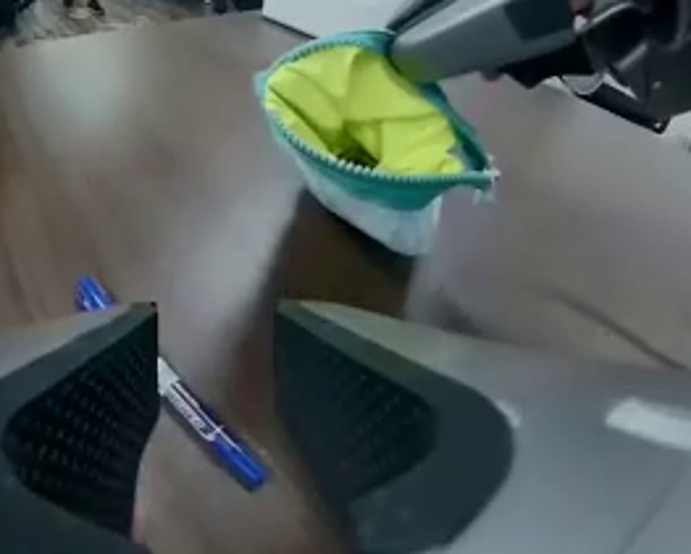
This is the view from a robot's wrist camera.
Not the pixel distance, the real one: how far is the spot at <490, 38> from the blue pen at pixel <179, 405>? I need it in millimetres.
Looks like 212 mm.
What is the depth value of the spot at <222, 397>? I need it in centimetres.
Approximately 19.9 cm.
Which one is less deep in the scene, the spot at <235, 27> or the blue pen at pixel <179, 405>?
The blue pen at pixel <179, 405>, I think.
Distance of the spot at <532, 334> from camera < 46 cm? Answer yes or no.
yes
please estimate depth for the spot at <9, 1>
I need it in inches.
67.6 in.
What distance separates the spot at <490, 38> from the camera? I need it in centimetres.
That's 14.1 cm.
